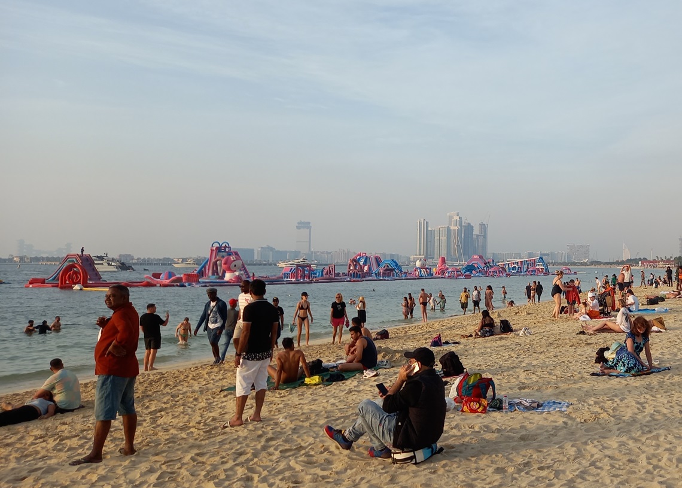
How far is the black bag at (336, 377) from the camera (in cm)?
738.7
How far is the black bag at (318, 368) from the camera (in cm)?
784.4
